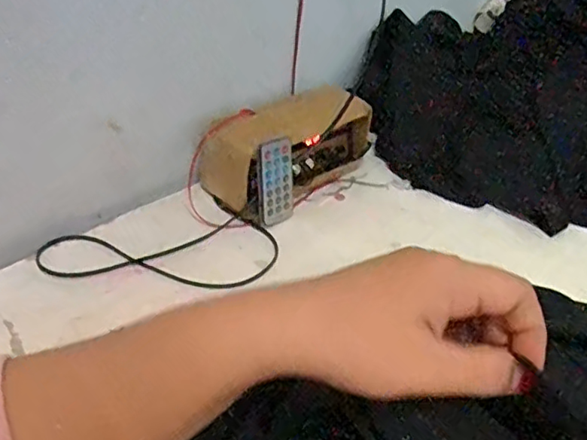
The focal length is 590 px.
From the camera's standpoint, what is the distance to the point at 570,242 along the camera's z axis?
0.60m

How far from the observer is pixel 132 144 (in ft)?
1.82

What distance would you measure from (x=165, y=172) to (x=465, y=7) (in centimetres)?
56.3

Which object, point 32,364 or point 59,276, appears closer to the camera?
point 32,364

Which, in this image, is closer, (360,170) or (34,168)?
(34,168)

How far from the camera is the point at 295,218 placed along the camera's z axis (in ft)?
1.98

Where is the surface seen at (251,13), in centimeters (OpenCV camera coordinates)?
(-4.1, -20.2, 58.0)

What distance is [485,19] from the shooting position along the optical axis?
0.93 m

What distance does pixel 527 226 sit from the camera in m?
0.62

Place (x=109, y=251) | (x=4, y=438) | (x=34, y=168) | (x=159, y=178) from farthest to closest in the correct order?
(x=159, y=178), (x=109, y=251), (x=34, y=168), (x=4, y=438)

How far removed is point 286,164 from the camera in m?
0.57

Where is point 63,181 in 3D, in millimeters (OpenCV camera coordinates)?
(-201, -34, 516)

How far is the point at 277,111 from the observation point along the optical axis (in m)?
0.61

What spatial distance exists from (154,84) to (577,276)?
1.431 feet

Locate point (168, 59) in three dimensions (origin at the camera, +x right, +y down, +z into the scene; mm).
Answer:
(-113, -145, 535)

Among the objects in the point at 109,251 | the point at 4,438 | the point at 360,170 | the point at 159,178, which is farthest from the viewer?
the point at 360,170

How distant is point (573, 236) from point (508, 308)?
15.91 inches

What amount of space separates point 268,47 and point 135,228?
23.4 centimetres

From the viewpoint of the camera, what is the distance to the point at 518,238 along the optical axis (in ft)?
1.97

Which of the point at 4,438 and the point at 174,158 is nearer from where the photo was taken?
the point at 4,438

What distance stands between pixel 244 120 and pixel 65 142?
0.17 m

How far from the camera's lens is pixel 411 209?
636mm
